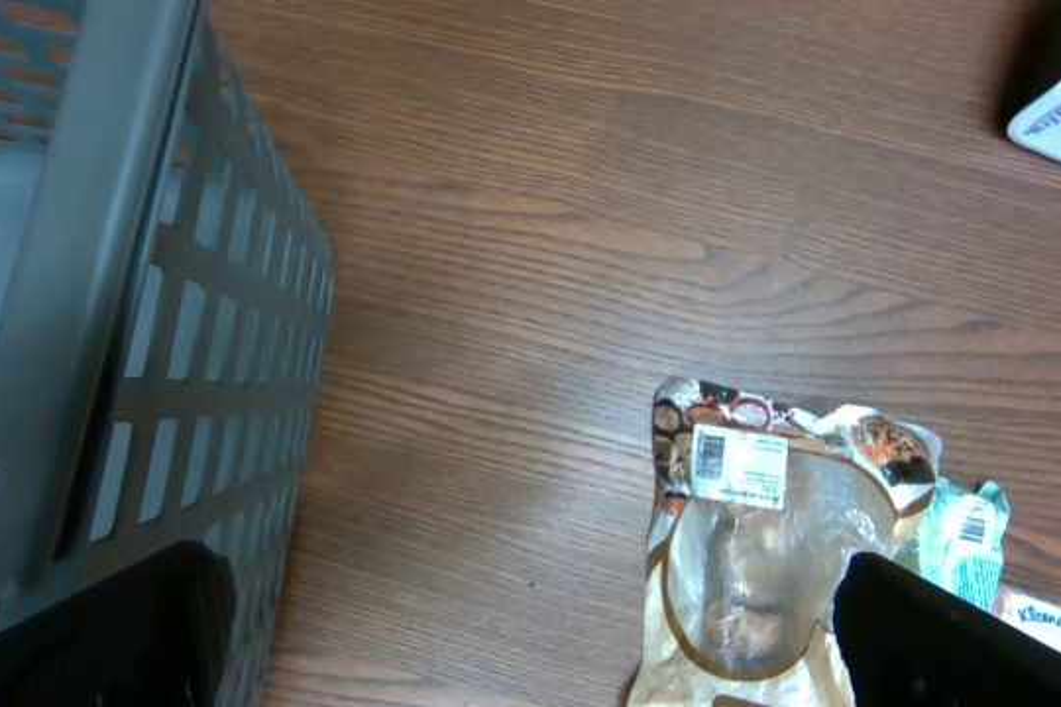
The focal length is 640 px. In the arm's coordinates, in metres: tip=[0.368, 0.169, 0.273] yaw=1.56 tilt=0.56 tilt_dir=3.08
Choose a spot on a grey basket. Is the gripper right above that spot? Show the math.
Grey basket: at (118, 262)
Where the gripper would land: (512, 463)
Error right in the picture ≈ -0.069 m
Error up in the picture ≈ 0.049 m
Picture right, in the arm's axes = (cos(yaw), sin(yaw)) = (cos(1.56), sin(1.56)) = (0.011, 1.000)
Picture up, in the arm's axes = (-sin(yaw), cos(yaw)) = (-1.000, 0.011)
Move = error right * picture right + error up * picture up = -0.069 * (0.011, 1.000) + 0.049 * (-1.000, 0.011) = (-0.050, -0.068) m
Goal = tip + move = (0.368, 0.169) + (-0.050, -0.068) = (0.318, 0.101) m
Length of the move = sqrt((-0.050)^2 + (-0.068)^2) = 0.084 m
Lined up (within 0.02 m)? 0.084 >= 0.02, so no
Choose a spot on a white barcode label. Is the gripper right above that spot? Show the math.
White barcode label: at (737, 458)
Where the gripper would land: (512, 463)
Error right in the picture ≈ 0.119 m
Error up in the picture ≈ 0.005 m
Picture right, in the arm's axes = (cos(yaw), sin(yaw)) = (cos(1.56), sin(1.56)) = (0.011, 1.000)
Picture up, in the arm's axes = (-sin(yaw), cos(yaw)) = (-1.000, 0.011)
Move = error right * picture right + error up * picture up = 0.119 * (0.011, 1.000) + 0.005 * (-1.000, 0.011) = (-0.004, 0.119) m
Goal = tip + move = (0.368, 0.169) + (-0.004, 0.119) = (0.364, 0.288) m
Length of the move = sqrt((-0.004)^2 + 0.119^2) = 0.119 m
Lined up (within 0.02 m)? 0.119 >= 0.02, so no
